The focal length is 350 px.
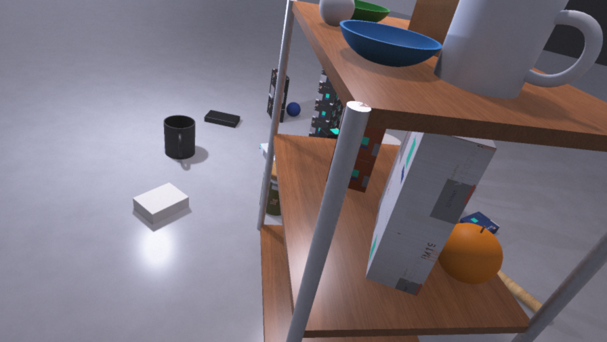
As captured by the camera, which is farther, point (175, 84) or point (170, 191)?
point (175, 84)

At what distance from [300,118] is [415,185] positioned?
1.073 metres

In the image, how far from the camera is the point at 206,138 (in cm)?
113.3

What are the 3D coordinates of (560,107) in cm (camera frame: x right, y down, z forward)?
(22.0, -5.4, 30.0)

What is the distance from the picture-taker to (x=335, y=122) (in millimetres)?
1238

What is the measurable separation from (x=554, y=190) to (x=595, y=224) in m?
0.177

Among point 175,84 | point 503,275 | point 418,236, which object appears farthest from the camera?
point 175,84

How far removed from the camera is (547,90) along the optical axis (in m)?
0.344

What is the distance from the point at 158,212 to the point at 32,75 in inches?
37.67

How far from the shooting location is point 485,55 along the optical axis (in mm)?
277

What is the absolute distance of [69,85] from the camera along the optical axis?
1.277 meters

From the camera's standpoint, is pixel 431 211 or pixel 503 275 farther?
pixel 503 275

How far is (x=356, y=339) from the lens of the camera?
2.027ft

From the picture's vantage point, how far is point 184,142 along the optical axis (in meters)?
0.981

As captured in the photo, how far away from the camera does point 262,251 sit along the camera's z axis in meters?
0.752

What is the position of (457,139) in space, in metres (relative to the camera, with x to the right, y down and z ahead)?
(0.136, -0.028, 0.309)

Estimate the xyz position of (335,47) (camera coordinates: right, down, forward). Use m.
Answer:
(0.031, -0.121, 0.342)

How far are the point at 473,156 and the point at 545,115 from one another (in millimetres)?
62

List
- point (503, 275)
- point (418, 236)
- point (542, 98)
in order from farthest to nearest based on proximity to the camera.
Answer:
point (503, 275) > point (418, 236) > point (542, 98)

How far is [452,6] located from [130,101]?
118.4cm

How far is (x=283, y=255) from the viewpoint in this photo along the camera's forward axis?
2.468ft

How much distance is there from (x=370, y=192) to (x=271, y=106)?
2.717ft
